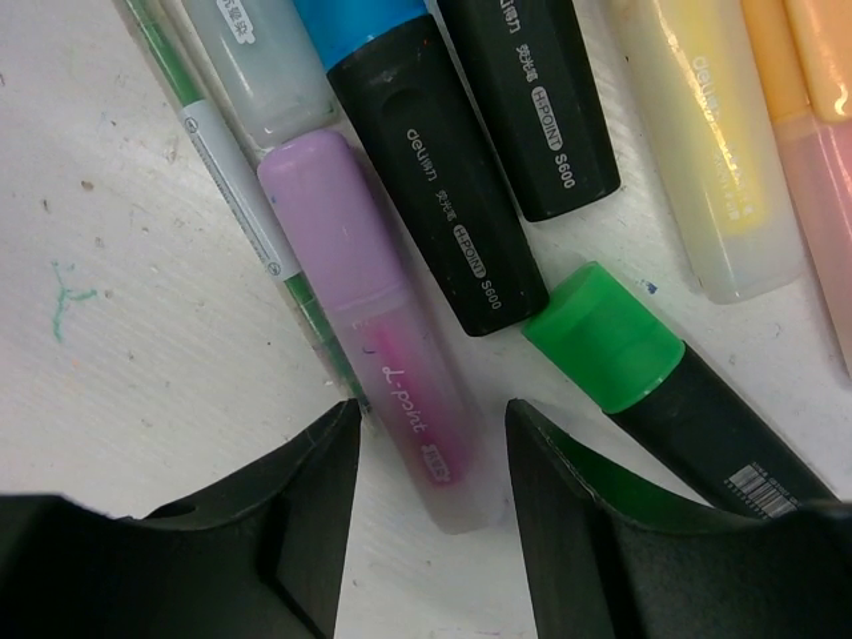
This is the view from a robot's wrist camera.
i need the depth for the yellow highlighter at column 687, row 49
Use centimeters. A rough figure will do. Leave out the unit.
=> 11
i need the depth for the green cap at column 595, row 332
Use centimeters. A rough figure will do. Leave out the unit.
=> 13
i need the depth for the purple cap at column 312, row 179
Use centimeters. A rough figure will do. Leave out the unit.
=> 12
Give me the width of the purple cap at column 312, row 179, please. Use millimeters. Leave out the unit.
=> 23
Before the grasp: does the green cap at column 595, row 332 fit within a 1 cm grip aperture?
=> nope
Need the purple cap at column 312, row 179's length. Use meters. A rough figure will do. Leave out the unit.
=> 0.04
